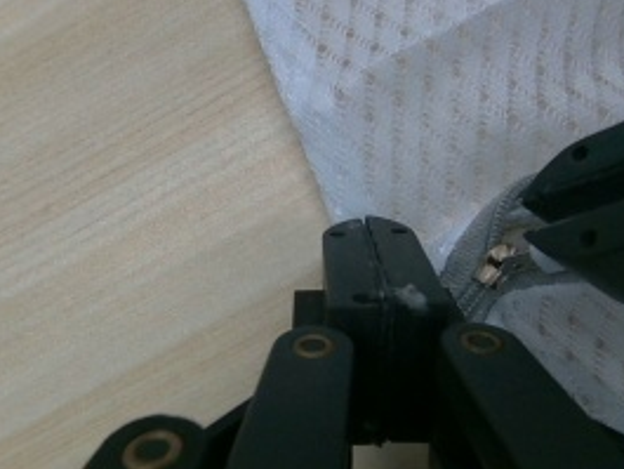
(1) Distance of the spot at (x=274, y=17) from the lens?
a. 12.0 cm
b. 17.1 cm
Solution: a. 12.0 cm
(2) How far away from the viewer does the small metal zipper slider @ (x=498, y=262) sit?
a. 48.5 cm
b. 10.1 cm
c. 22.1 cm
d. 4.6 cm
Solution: b. 10.1 cm
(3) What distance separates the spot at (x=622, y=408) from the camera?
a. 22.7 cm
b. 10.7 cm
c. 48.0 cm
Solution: b. 10.7 cm
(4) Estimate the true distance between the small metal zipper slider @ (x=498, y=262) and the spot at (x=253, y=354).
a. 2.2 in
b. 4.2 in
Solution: a. 2.2 in
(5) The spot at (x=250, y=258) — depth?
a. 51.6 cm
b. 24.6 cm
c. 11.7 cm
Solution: c. 11.7 cm
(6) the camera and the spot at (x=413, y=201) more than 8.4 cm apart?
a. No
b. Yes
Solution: b. Yes
